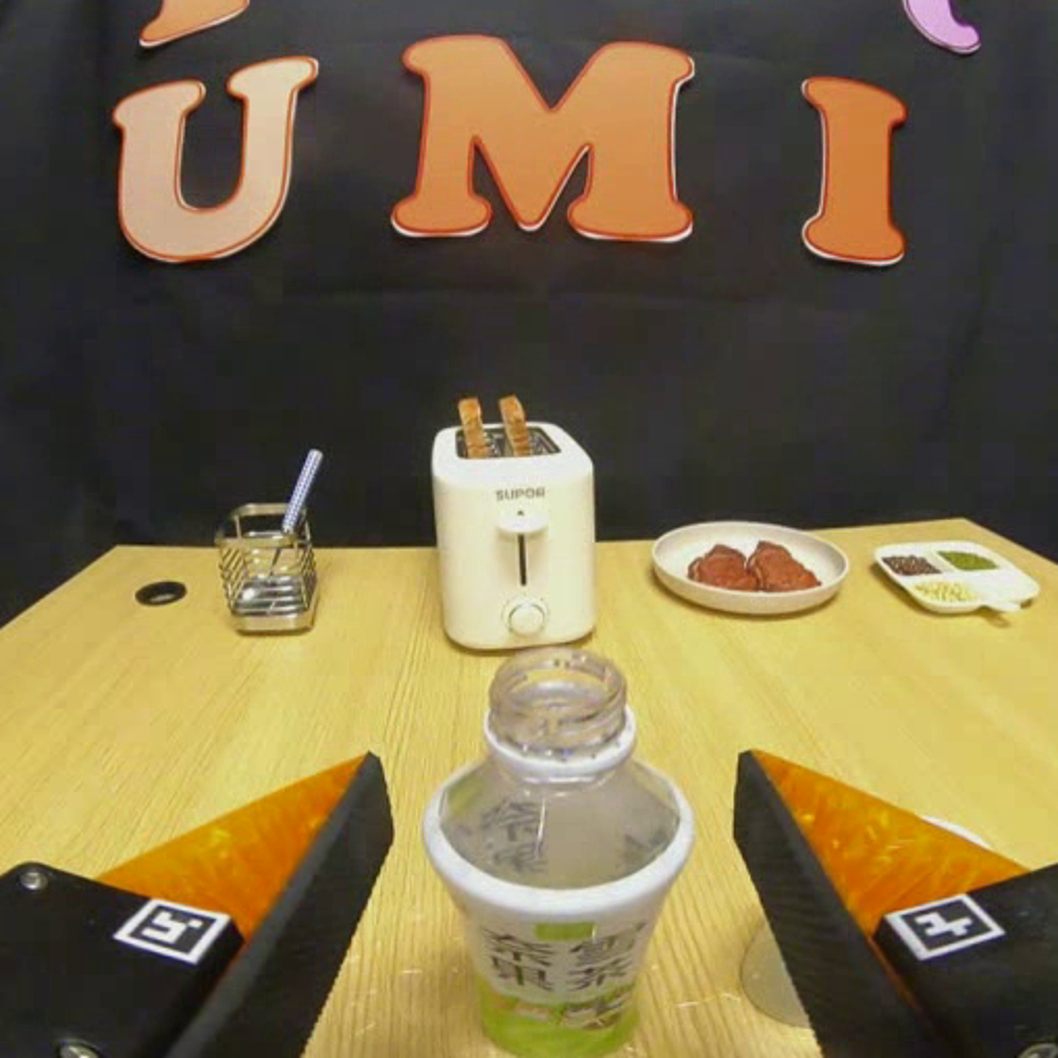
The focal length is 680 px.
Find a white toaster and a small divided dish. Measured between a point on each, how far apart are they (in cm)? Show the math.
White toaster: at (516, 497), depth: about 44.9 cm
Small divided dish: at (950, 576), depth: about 59.2 cm
Gap in the image plane: about 42.1 cm
Depth gap = 59.2 - 44.9 = 14.3 cm
Straight-line distance = sqrt(gap in the image plane^2 + depth gap^2) = sqrt(42.1^2 + 14.3^2) = 44.5 cm
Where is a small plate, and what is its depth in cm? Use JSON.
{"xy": [747, 601], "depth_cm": 54.3}
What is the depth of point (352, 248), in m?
0.68
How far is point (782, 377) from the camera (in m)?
0.79
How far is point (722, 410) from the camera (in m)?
0.79
